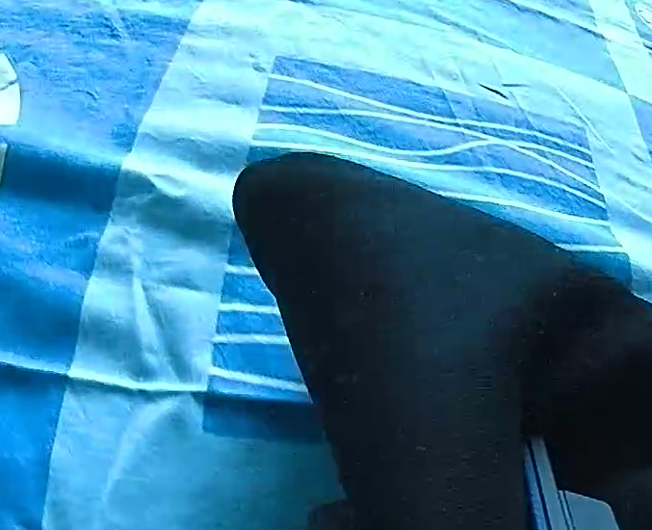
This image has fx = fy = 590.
1. What is the distance between the surface at (480,410) and the surface at (369,342), measured point to point?
a) 1.1 cm b) 2.3 cm c) 0.5 cm d) 0.2 cm
b
2. Which of these two is further from the camera: the surface at (480,410), the surface at (375,50)?
a) the surface at (375,50) b) the surface at (480,410)
a
3. distance from camera to the surface at (343,9)?
a) 53.3 cm b) 75.6 cm c) 37.6 cm d) 26.5 cm
d
4. How long would a straight line from the surface at (404,32) to the surface at (456,174) be?
a) 9.0 cm b) 2.3 cm c) 4.5 cm d) 18.0 cm
a
